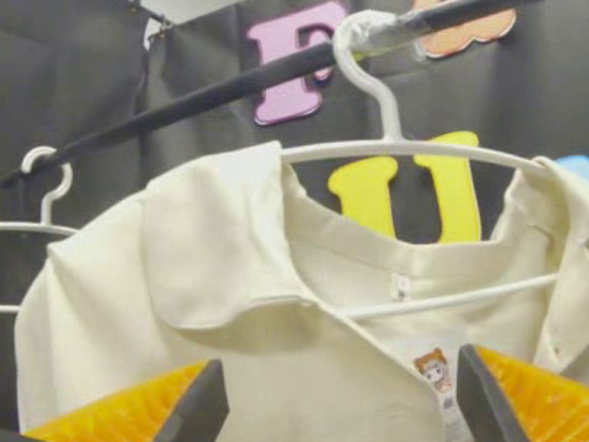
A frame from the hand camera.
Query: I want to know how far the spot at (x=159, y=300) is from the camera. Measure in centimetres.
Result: 20.1 centimetres
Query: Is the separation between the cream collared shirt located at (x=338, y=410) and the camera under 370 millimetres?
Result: yes
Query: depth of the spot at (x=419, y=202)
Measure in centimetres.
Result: 85.0 centimetres
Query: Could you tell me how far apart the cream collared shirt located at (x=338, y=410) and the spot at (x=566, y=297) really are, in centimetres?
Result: 14.8 centimetres
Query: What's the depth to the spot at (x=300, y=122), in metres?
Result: 1.037 metres
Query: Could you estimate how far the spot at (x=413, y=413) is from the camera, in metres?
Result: 0.171 metres
